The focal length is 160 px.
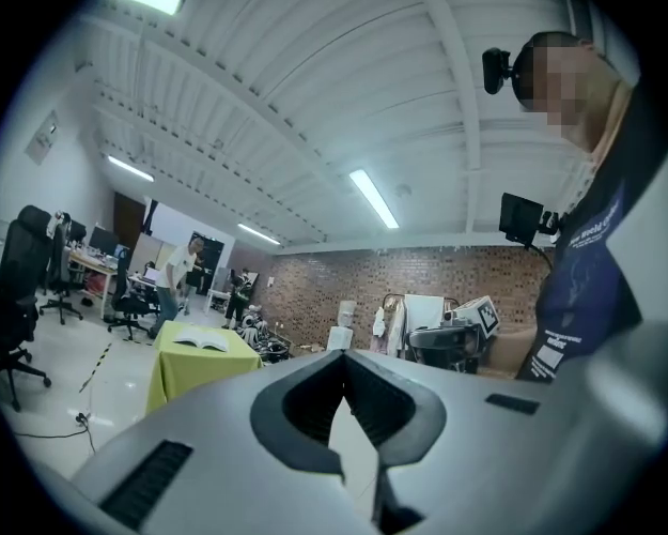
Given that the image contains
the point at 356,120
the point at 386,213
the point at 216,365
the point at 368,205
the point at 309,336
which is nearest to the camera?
the point at 216,365

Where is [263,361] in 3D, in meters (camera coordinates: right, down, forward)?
(-1.268, 1.664, 2.533)

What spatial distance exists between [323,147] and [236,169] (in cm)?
162.3

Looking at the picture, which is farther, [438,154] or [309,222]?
[309,222]

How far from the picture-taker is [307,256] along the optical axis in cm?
436.9

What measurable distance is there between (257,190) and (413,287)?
329.9cm

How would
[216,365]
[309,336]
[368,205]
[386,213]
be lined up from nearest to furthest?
1. [216,365]
2. [386,213]
3. [368,205]
4. [309,336]

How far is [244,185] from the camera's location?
2556 millimetres

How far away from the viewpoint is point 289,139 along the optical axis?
4.881 ft

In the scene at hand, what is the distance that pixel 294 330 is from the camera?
3.763 metres

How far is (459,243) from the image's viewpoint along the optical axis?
2.253 m

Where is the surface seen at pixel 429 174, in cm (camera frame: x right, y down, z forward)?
(119.2, -117.9, 170.4)

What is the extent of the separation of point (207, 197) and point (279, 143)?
2815mm

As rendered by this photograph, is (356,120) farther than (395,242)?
No

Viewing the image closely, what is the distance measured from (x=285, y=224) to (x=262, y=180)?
154.0cm

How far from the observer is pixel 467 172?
4.316ft

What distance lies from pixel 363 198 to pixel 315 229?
1.747m

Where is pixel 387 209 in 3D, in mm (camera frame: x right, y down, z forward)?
(686, -756, 1963)

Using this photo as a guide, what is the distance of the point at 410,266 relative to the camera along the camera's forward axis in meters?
2.626

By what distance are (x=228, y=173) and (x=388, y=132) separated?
2.571 meters

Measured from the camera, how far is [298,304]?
395.3 cm

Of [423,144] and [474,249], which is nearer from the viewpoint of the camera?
[423,144]

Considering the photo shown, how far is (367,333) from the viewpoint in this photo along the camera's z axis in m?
2.700
